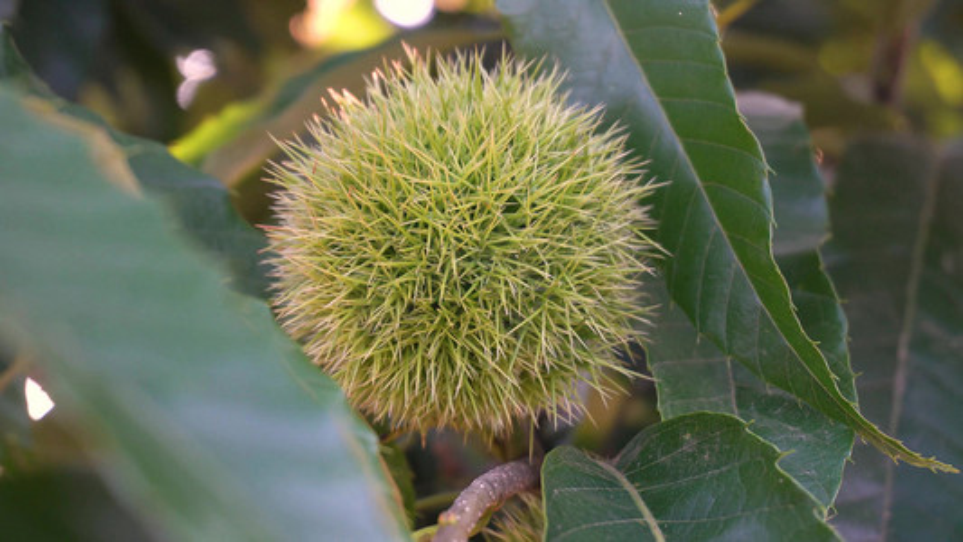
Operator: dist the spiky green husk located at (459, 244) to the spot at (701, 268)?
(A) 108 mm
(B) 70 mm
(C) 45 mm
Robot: C
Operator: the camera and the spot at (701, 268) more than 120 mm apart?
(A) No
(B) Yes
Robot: B
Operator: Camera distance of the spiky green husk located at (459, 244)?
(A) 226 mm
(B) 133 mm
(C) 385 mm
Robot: A
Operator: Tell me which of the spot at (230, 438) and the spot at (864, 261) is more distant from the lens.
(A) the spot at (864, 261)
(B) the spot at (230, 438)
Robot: A
